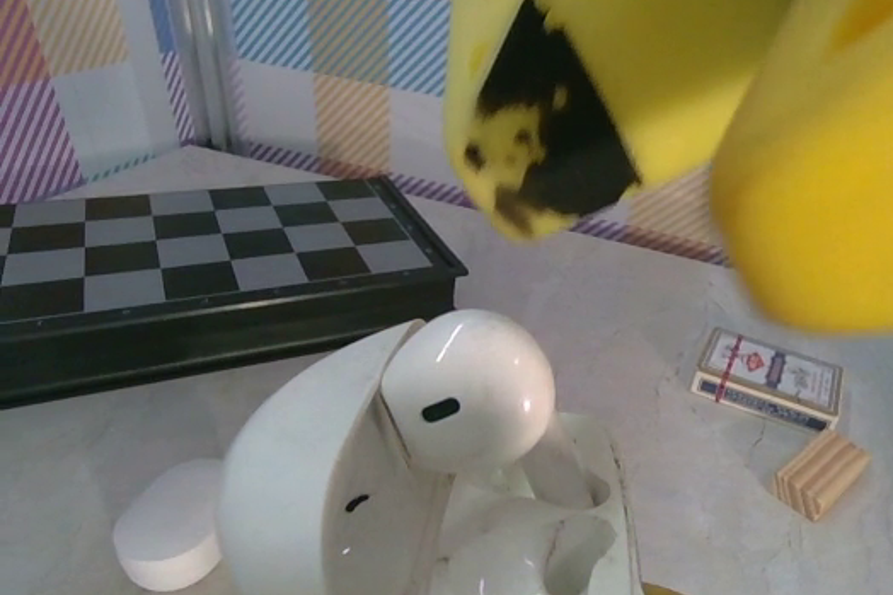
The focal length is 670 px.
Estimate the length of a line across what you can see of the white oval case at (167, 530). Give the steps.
Physical span ≈ 5.2 cm
Edges: (167, 471), (167, 590)
Apparent span = 590 − 471 = 119 px
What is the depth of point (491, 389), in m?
0.062
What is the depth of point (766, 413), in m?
0.414
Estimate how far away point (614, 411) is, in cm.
40.6
